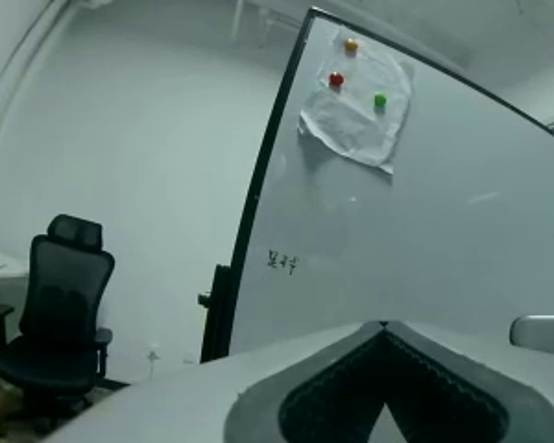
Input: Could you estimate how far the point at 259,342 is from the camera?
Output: 0.447 m.
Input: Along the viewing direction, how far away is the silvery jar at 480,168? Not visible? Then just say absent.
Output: absent
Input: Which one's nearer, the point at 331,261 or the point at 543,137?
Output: The point at 331,261.
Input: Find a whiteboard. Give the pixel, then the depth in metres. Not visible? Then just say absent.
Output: 427,251, 0.492 m
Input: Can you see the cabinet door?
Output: No.
